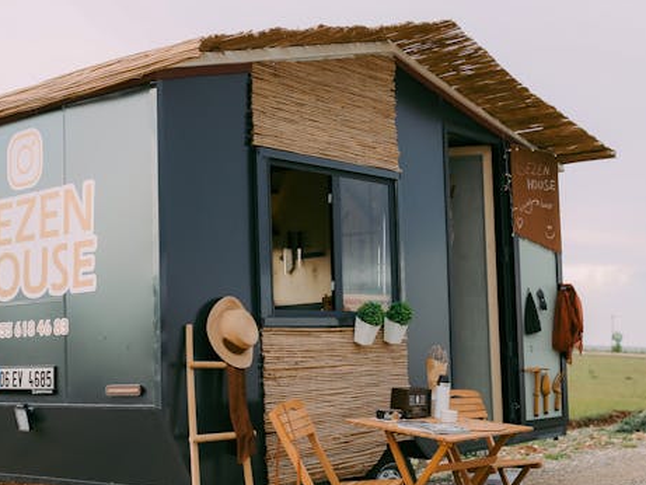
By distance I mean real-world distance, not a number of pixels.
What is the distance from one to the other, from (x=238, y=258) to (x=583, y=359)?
28.5m

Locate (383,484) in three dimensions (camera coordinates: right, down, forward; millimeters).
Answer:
(349, 1401, 5395)

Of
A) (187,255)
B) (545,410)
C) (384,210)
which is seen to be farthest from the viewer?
(545,410)

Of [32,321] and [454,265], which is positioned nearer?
[32,321]

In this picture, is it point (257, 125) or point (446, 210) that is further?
point (446, 210)

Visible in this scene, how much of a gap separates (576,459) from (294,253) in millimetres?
4953

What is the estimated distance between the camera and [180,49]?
525 cm

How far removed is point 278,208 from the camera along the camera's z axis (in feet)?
28.8

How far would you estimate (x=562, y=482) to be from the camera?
9199 millimetres

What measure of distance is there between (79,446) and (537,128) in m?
4.79

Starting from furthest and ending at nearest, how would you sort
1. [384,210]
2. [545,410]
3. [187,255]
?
[545,410] → [384,210] → [187,255]

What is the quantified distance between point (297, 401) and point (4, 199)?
8.09ft

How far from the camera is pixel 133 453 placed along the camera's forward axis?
18.0 feet

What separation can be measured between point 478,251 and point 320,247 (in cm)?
141

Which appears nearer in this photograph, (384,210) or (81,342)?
(81,342)

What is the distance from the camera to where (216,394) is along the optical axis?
17.7 feet

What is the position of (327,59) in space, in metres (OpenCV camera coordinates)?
(0.03, -1.22, 6.35)

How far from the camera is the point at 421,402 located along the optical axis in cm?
627

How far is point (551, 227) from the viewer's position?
344 inches

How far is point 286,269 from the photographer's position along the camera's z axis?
853 cm

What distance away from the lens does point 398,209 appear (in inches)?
267

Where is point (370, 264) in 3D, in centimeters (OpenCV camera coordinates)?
(34, 15, 662)

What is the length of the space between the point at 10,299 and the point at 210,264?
1.63 meters
